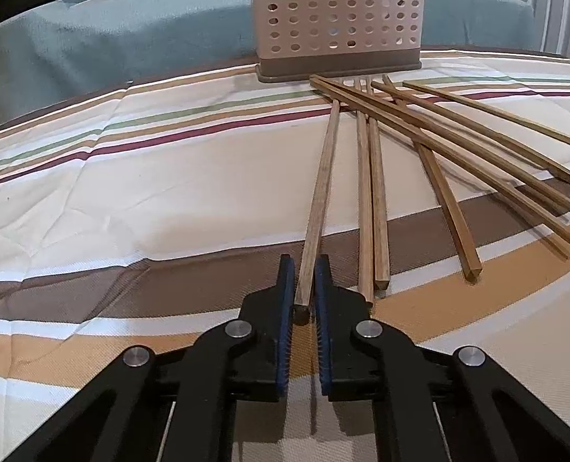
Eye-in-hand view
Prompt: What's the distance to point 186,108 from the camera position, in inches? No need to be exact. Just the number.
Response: 11

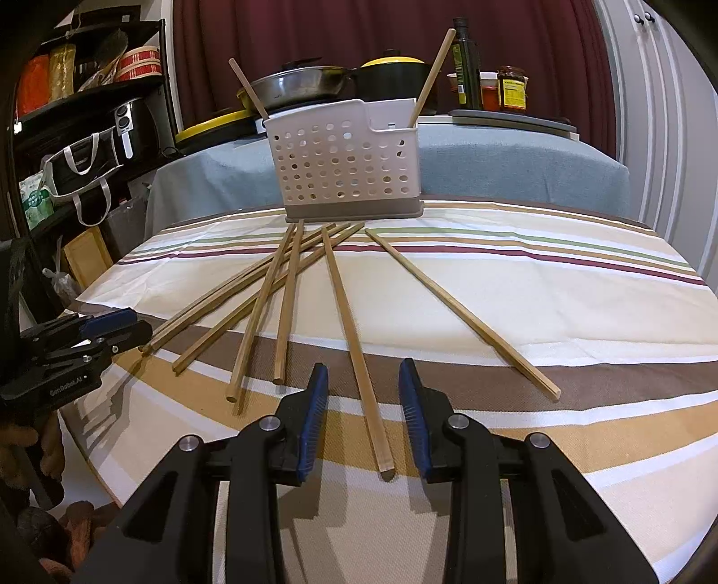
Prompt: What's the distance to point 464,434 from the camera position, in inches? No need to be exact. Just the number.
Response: 3

